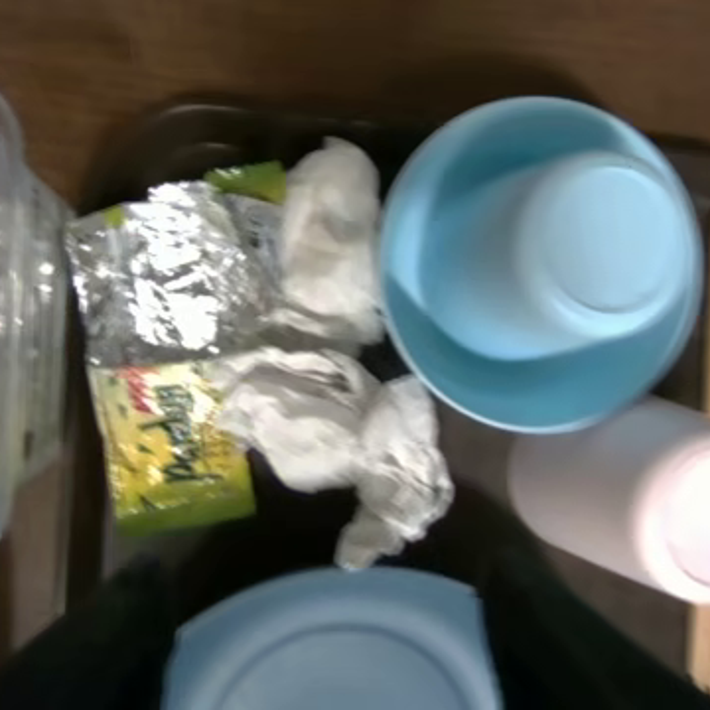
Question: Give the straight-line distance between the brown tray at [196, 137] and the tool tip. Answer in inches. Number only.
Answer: 8.5

